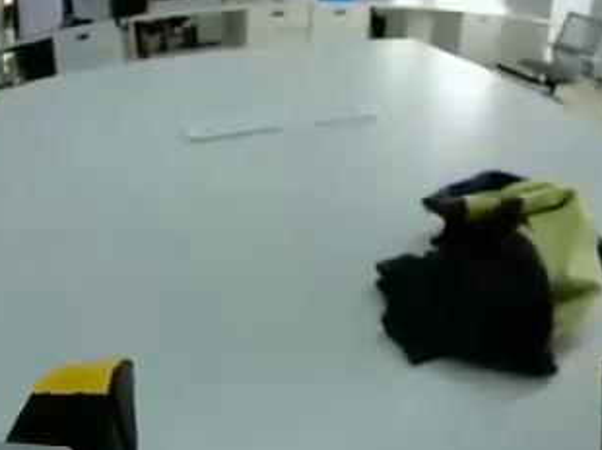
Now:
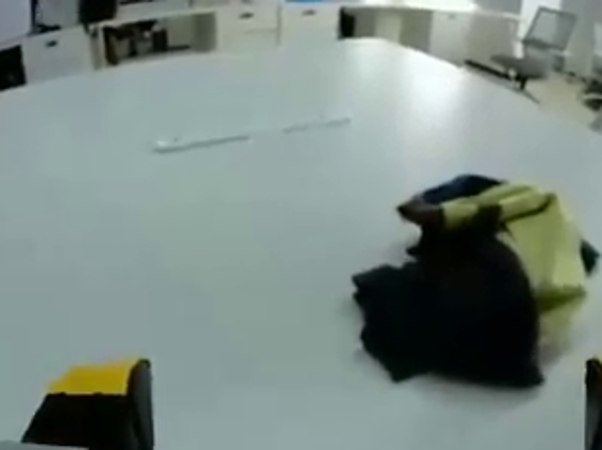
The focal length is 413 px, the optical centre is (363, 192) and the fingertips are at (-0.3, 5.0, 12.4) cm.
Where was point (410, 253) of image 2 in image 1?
[433, 242]
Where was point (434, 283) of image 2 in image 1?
[457, 273]
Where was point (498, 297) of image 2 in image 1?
[516, 289]
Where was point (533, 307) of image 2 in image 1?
[548, 299]
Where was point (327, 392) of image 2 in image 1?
[341, 379]
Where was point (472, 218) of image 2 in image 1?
[494, 210]
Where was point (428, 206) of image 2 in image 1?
[451, 198]
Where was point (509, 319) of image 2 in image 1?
[526, 310]
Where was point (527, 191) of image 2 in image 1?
[547, 187]
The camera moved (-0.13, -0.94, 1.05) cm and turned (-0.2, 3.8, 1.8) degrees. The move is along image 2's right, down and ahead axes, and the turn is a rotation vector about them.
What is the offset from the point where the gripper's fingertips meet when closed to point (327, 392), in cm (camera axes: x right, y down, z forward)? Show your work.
In image 1: (341, 379)
Lens distortion: too large to triangulate
Depth ≈ 24.4 cm
Right of the camera ≈ -2.4 cm
Down from the camera ≈ 12.9 cm
From the fingertips = (right, down, depth) - fingertips = (-2.4, 12.9, 24.4) - (-0.3, 5.0, 12.4) = (-2.1, 7.9, 12.0) cm
Is that point where the fingertips would close? no
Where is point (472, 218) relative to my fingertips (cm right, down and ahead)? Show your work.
In image 1: (494, 210)
Lens distortion: small
Without the rotation = (494, 210) rotated by (0.2, -3.8, -1.8) degrees = (465, 205)
Parallax in y = 205 - 218 = -13 px
Pixels from centre = 205 - 192 = 13 px
Depth = (focal length · move down - pixels from centre · move ahead) / parallax = (413 · (-0.94) - 13 · 1.05) / (-13) = (-388.22 - 13.65) / (-13) = -401.87 / (-13) = 30.9 cm
Right of the camera ≈ 8.4 cm
Down from the camera ≈ 1.9 cm
From the fingertips = (right, down, depth) - fingertips = (8.4, 1.9, 30.9) - (-0.3, 5.0, 12.4) = (8.7, -3.1, 18.5) cm
Is that point where the fingertips would close? no
